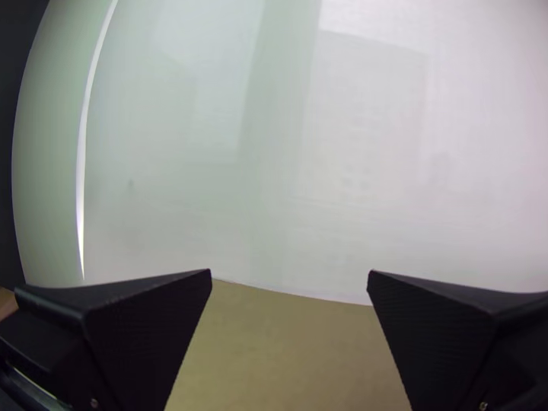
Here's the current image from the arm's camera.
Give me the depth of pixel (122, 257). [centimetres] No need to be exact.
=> 60 centimetres
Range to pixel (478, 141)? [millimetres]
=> 451 millimetres
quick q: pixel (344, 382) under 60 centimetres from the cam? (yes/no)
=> yes
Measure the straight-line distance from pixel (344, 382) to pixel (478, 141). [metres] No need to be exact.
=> 0.56 metres
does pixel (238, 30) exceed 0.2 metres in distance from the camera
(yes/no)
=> yes
